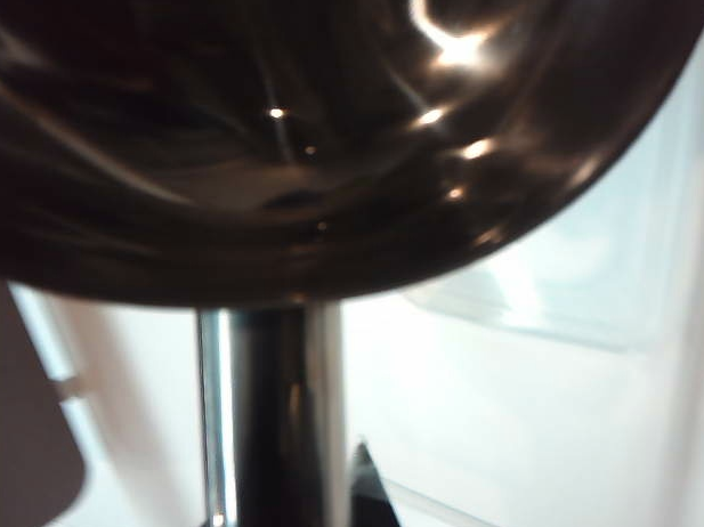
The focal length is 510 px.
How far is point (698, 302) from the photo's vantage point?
186 millimetres

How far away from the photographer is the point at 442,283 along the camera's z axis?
0.792ft

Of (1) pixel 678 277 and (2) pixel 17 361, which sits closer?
(1) pixel 678 277

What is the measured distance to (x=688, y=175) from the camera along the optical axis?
17.6cm

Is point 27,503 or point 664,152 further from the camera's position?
point 27,503

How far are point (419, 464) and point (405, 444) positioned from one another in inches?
0.52

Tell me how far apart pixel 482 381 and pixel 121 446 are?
0.381 meters

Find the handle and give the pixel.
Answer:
(269,420)

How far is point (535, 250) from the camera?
213 mm

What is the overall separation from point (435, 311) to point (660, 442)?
0.106 meters

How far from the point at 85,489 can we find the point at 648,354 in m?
0.486

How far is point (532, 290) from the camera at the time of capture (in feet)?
0.718

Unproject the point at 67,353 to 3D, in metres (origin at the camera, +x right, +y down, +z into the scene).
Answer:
(-0.263, 0.083, 0.485)

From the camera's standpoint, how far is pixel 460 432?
0.262 m

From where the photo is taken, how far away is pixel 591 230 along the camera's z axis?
198 mm

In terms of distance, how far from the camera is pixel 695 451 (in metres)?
0.201

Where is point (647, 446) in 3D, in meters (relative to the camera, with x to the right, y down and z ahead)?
(0.122, 0.075, 0.211)

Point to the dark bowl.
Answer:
(332,134)

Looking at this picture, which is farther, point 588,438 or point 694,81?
point 588,438
